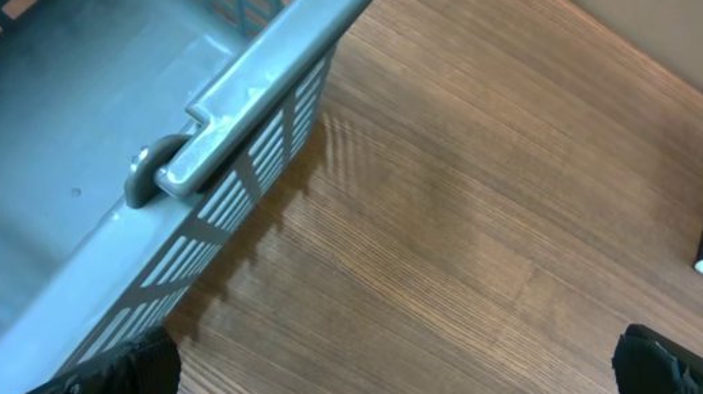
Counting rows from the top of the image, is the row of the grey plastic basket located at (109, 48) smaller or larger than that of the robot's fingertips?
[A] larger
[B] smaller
B

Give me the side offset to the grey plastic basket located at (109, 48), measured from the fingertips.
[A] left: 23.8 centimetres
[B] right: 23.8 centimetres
A

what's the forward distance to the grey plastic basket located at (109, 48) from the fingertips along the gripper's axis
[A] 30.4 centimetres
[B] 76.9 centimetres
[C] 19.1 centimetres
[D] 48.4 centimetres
A

